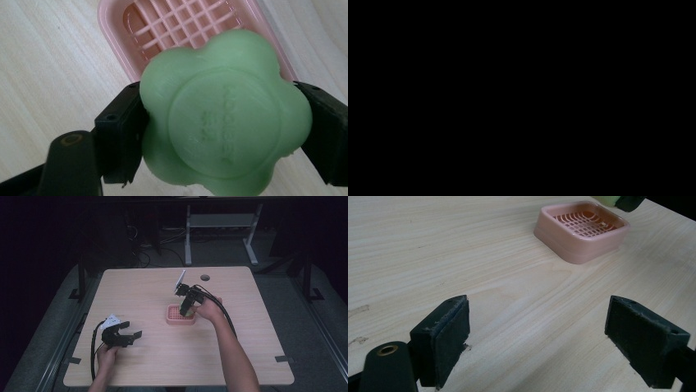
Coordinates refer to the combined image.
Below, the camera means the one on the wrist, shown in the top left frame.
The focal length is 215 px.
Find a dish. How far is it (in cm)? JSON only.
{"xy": [183, 14], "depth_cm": 14.0}
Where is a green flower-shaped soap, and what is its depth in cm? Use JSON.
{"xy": [222, 117], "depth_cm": 6.7}
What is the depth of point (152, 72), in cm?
7.2
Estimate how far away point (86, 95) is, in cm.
16.0
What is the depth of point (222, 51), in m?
0.069
